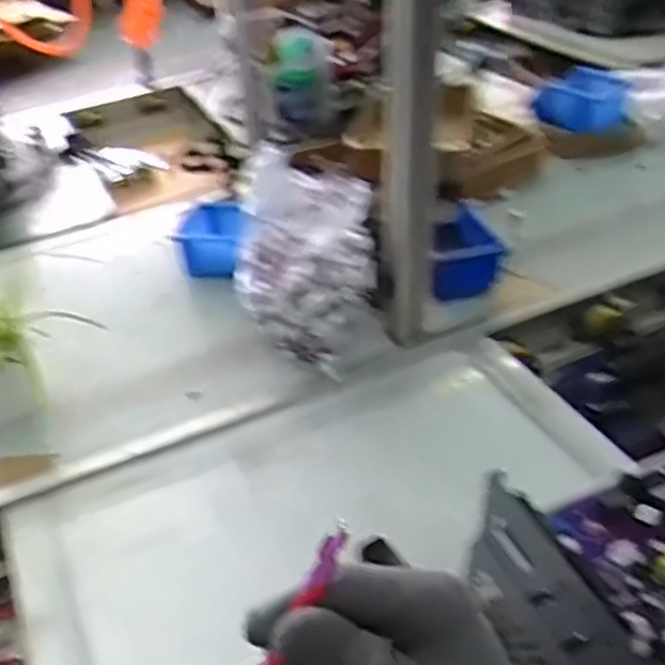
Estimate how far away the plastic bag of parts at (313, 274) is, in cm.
88.1
